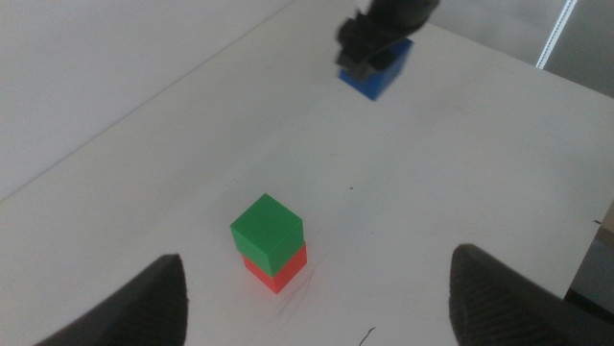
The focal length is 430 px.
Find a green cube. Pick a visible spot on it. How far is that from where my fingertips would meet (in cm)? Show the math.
Where the fingertips would meet: at (325, 279), depth ≈ 11.9 cm
Green cube: at (267, 229), depth ≈ 41.5 cm
Ahead = object depth − fingertip depth = 41.5 − 11.9 = 29.6 cm
Right of the fingertips ≈ -4.6 cm
Down from the fingertips ≈ 2.3 cm
Distance = √(ahead² + right² + down²) = √(29.6² + (-4.6)² + 2.3²) = 30.0 cm
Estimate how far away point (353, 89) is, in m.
0.689
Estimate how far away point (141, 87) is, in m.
0.637
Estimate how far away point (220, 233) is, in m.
0.548
